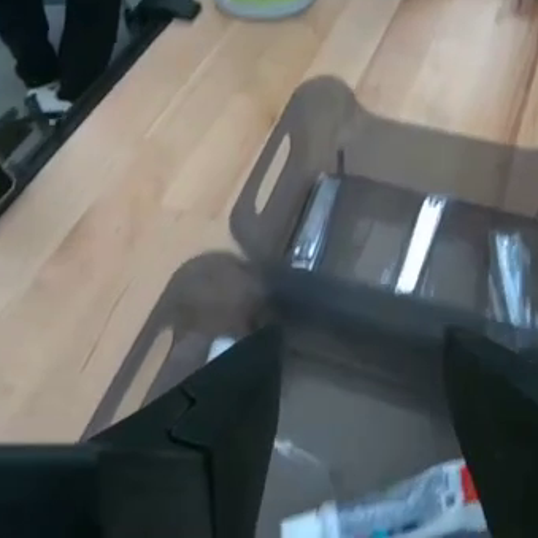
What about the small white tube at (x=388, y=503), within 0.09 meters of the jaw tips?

No.

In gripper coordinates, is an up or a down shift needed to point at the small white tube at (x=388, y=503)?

Down.

